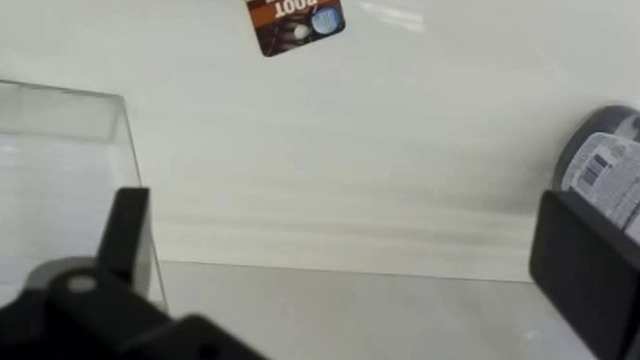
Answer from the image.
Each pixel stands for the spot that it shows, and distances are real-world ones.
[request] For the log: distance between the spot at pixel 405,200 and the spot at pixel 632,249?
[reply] 35.8 centimetres
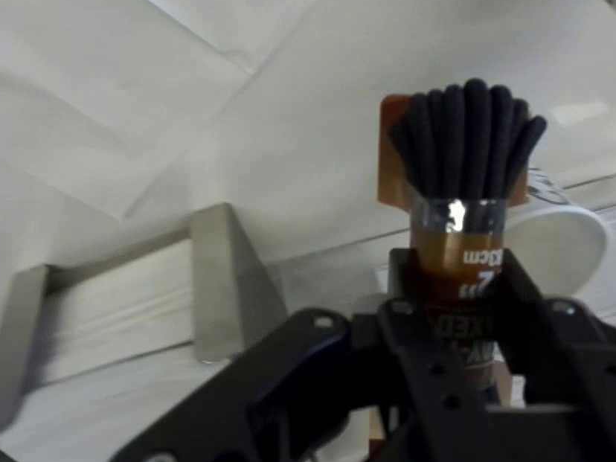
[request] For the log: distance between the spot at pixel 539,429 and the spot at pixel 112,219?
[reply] 29.4 centimetres
